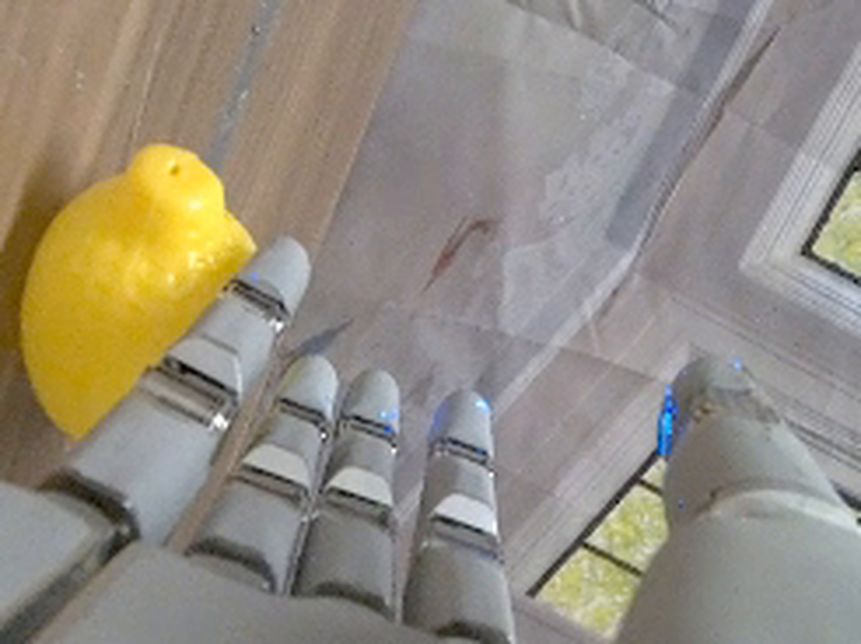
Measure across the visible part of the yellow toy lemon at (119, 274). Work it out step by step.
Physical span ~ 6.0 cm
Endpoints: (28, 366), (216, 178)
Span in pixels = sqrt((216 - 28)**2 + (366 - 178)**2) = 266 px
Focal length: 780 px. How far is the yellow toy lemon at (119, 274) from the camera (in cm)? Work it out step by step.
Depth = focal length * physical span / span in pixels = 780 * 6.0 / 266 = 17.6 cm
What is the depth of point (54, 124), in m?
0.17
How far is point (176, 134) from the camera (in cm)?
23.3
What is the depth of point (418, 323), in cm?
51.8
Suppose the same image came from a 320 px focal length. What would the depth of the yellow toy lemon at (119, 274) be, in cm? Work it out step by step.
Depth = focal length * physical span / span in pixels = 320 * 6.0 / 266 = 7.2 cm
